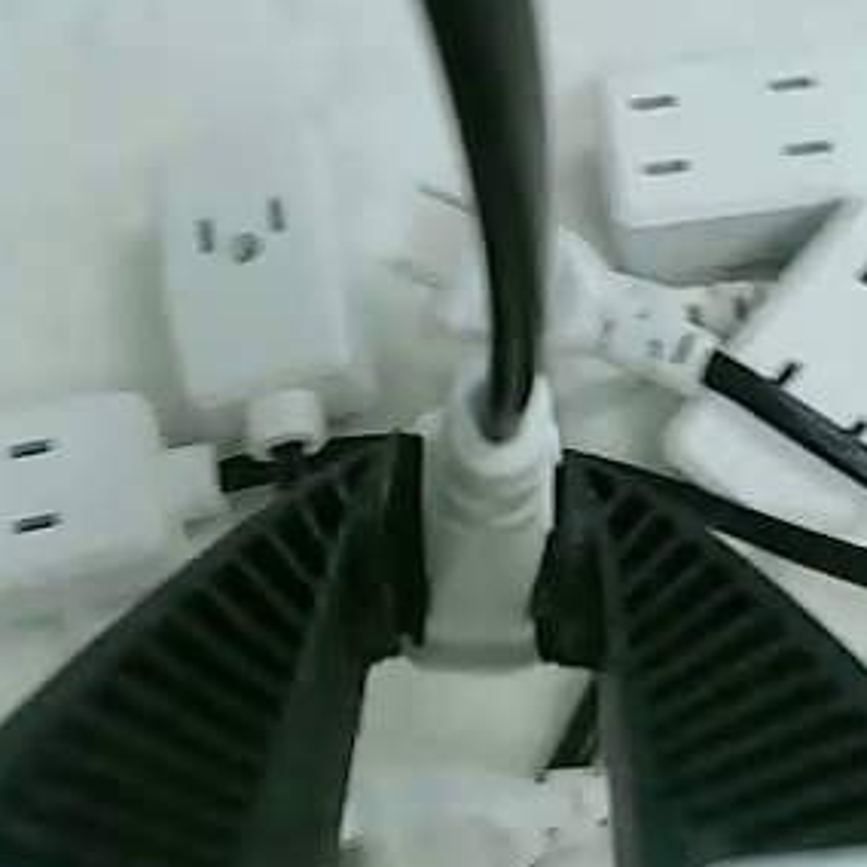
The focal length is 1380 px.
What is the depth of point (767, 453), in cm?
19.6
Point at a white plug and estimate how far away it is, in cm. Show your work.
Pixel: (483, 541)
Edges: (421, 513), (552, 515)
Apparent span = sqrt((552 - 421)^2 + (515 - 513)^2) = 131 px
Physical span ≈ 1.2 cm
Distance from the camera = focal length * physical span / apparent span = 1380 * 1.2 / 131 = 12.6 cm
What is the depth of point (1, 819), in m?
0.08
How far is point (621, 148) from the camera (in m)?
0.22
